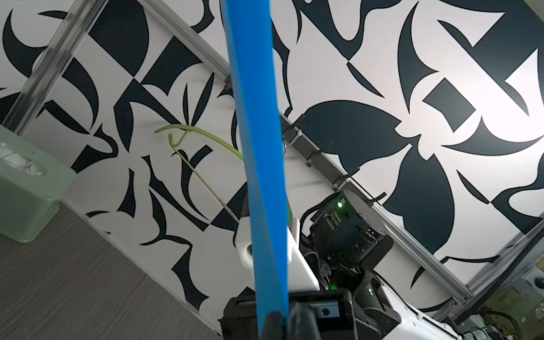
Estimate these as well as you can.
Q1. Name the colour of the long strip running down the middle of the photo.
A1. The long strip is blue.

Q2. distance camera the pale green tissue box located at (5, 178)
Give it in mm.
A2. 580

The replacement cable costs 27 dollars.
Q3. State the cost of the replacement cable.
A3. 27 dollars

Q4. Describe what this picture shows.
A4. A tilted view shows robotic equipment and metal rails in front of a wall with a bold black-and-white pattern, with a long strip crossing the middle and a translucent container at the left.

